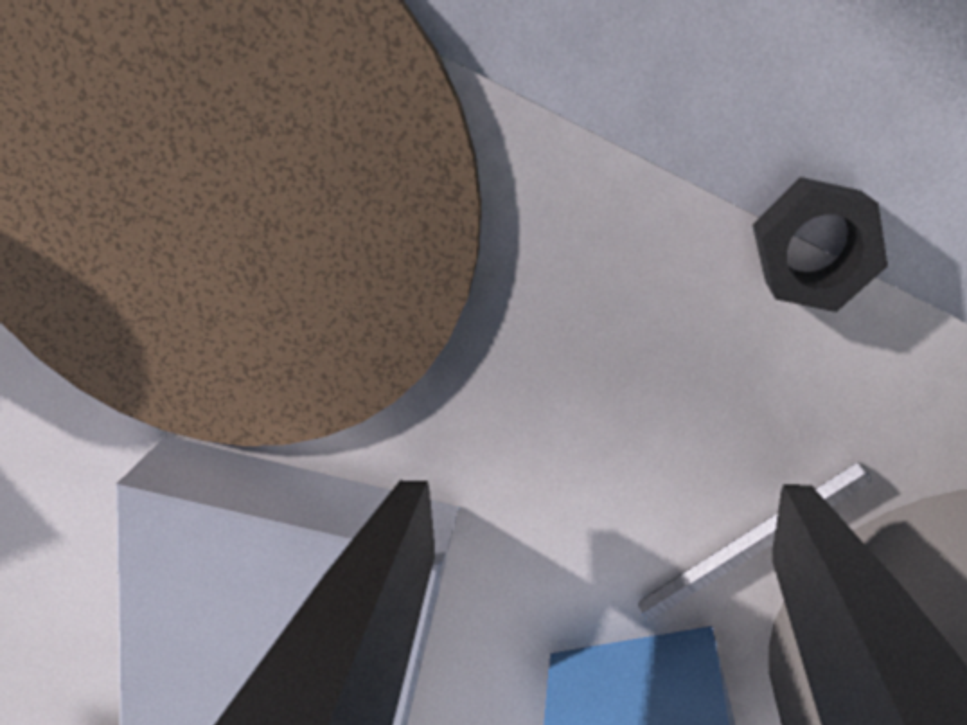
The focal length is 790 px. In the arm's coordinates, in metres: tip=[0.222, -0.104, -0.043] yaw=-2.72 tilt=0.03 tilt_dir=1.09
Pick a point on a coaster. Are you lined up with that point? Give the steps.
Coaster: pixel (232, 207)
Where the gripper would land: (604, 466)
Error right in the image ≈ -0.066 m
Error up in the image ≈ 0.054 m
Image right, in the arm's axes = (cos(yaw), sin(yaw)) = (cos(-2.72), sin(-2.72)) = (-0.912, -0.409)
Image up, in the arm's axes = (-sin(yaw), cos(yaw)) = (0.409, -0.912)
Move = error right · image right + error up · image up = -0.066 · (-0.912, -0.409) + 0.054 · (0.409, -0.912) = (0.082, -0.022) m
Target = tip + move = (0.222, -0.104) + (0.082, -0.022) = (0.304, -0.126) m
Distance to move = √(0.082² + (-0.022)²) = 0.085 m
Lined up (within 0.02 m)? 0.085 ≥ 0.02, so no
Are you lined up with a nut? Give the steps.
Nut: pixel (843, 268)
Where the gripper would land: (604, 466)
Error right in the image ≈ 0.042 m
Error up in the image ≈ 0.045 m
Image right, in the arm's axes = (cos(yaw), sin(yaw)) = (cos(-2.72), sin(-2.72)) = (-0.912, -0.409)
Image up, in the arm's axes = (-sin(yaw), cos(yaw)) = (0.409, -0.912)
Move = error right · image right + error up · image up = 0.042 · (-0.912, -0.409) + 0.045 · (0.409, -0.912) = (-0.020, -0.058) m
Target = tip + move = (0.222, -0.104) + (-0.020, -0.058) = (0.202, -0.162) m
Distance to move = √((-0.020)² + (-0.058)²) = 0.061 m
Lined up (within 0.02 m)? 0.061 ≥ 0.02, so no
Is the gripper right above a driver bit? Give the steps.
Driver bit: pixel (745, 547)
Where the gripper would land: (604, 466)
Error right in the image ≈ 0.031 m
Error up in the image ≈ -0.017 m
Image right, in the arm's axes = (cos(yaw), sin(yaw)) = (cos(-2.72), sin(-2.72)) = (-0.912, -0.409)
Image up, in the arm's axes = (-sin(yaw), cos(yaw)) = (0.409, -0.912)
Move = error right · image right + error up · image up = 0.031 · (-0.912, -0.409) + (-0.017) · (0.409, -0.912) = (-0.035, 0.003) m
Target = tip + move = (0.222, -0.104) + (-0.035, 0.003) = (0.187, -0.101) m
Distance to move = √((-0.035)² + 0.003²) = 0.035 m
Lined up (within 0.02 m)? 0.035 ≥ 0.02, so no
